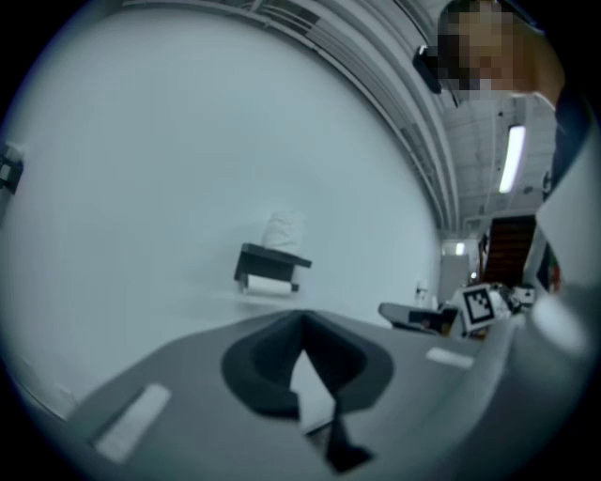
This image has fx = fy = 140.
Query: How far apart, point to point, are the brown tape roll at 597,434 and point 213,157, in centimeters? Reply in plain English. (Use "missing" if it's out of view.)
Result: missing
